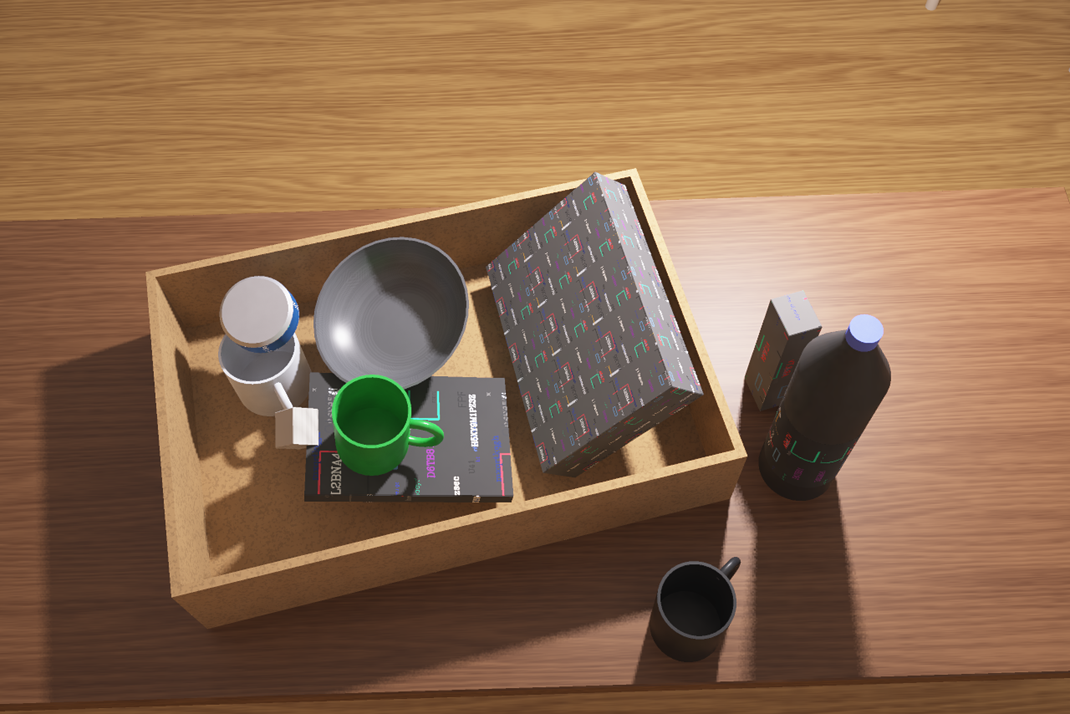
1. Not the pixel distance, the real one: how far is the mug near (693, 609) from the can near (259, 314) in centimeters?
Measured point to point, the mug near (693, 609) and the can near (259, 314) are 58.6 centimetres apart.
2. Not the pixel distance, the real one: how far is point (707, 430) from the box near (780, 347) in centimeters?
Measured point to point, point (707, 430) and the box near (780, 347) are 13.2 centimetres apart.
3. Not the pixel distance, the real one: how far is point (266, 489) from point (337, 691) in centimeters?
Measured point to point, point (266, 489) and point (337, 691) are 25.0 centimetres apart.
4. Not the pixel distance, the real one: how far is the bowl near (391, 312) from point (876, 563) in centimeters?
Measured point to point, the bowl near (391, 312) and point (876, 563) are 62.3 centimetres apart.
